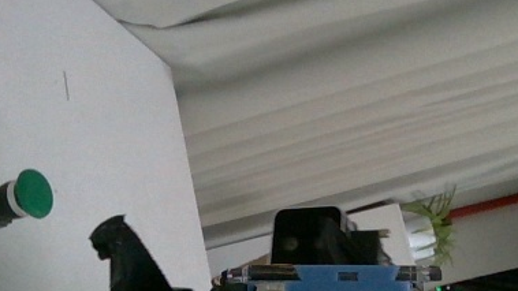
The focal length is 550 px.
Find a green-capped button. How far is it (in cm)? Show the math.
Pixel: (33, 193)
Edge pixels: (18, 177), (50, 209)
Size in the image = √((50 - 18)² + (209 - 177)²) = 45 px
Physical size ≈ 3.4 cm
Distance from the camera = focal length · physical size / size in the image = 550 · 3.4 / 45 = 41.6 cm
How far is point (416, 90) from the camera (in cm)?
119.0
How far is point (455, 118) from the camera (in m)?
1.43
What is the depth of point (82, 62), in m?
0.69
